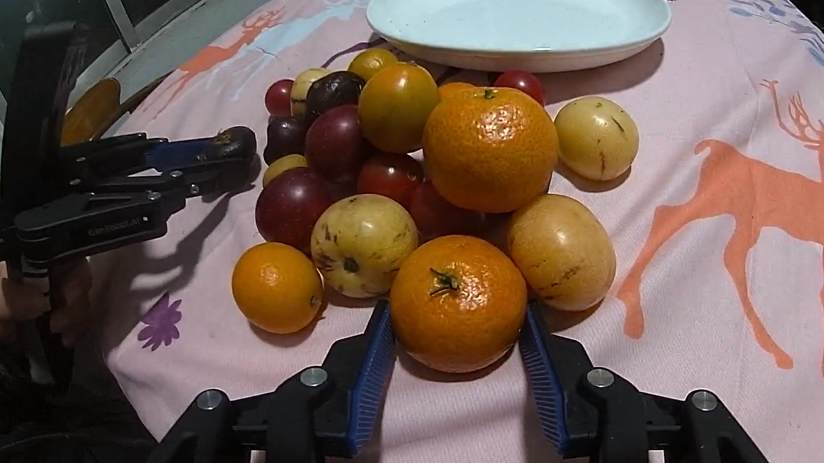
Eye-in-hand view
> Jaw opening for the large orange at 458,293?
(A) 17 centimeters (B) 11 centimeters (C) 7 centimeters (D) 4 centimeters
D
> The large orange at 458,293 — depth?
(A) 3 centimeters (B) 18 centimeters (C) 6 centimeters (D) 10 centimeters
D
> The dark fruit at 337,147 from the large orange at 458,293, distance?
(A) 23 centimeters (B) 9 centimeters (C) 15 centimeters
B
